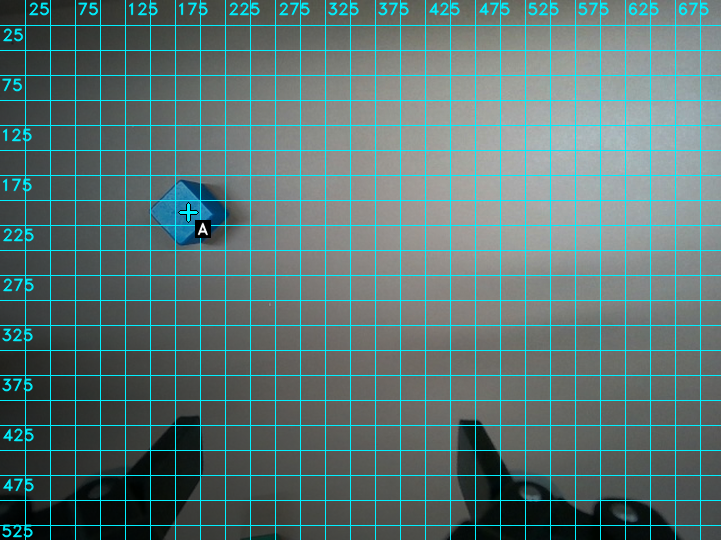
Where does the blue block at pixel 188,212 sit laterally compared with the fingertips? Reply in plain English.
Around 16 centimeters to the left.
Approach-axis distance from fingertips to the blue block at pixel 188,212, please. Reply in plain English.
29 centimeters in the pointing direction.
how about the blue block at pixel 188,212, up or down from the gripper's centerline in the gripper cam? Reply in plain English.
Move up in the image.
